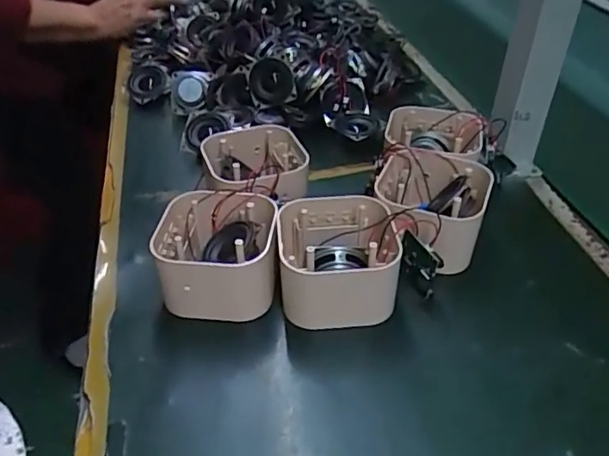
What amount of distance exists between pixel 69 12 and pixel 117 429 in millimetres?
703

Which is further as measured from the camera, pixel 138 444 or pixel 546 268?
pixel 546 268

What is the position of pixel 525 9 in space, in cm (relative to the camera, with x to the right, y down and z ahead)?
(19.7, -19.5, 50.9)

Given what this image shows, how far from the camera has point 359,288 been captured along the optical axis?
0.409m

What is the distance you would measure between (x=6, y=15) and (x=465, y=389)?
83.8 cm

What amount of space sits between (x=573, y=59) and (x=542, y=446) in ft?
1.612

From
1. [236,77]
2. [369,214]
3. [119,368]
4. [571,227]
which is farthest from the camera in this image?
[236,77]

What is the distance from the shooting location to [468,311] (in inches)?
17.00

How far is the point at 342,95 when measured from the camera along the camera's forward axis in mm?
644

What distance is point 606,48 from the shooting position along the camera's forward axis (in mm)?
732

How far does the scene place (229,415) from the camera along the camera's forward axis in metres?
0.371

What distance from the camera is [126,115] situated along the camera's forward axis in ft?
2.263

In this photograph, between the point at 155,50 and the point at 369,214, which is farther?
the point at 155,50

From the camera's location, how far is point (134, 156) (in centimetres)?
64.2

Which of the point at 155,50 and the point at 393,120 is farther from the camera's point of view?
the point at 155,50

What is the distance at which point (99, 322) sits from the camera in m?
0.440

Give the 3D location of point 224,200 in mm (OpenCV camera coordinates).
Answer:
(-66, -23, 469)

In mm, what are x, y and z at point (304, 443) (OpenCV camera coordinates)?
(0, 134, 356)

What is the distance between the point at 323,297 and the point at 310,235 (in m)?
0.056

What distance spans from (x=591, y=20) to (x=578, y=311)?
0.456 m

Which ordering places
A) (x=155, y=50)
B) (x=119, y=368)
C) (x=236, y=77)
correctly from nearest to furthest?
1. (x=119, y=368)
2. (x=236, y=77)
3. (x=155, y=50)

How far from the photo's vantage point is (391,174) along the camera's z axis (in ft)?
1.647

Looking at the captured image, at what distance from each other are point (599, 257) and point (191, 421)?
0.360 meters
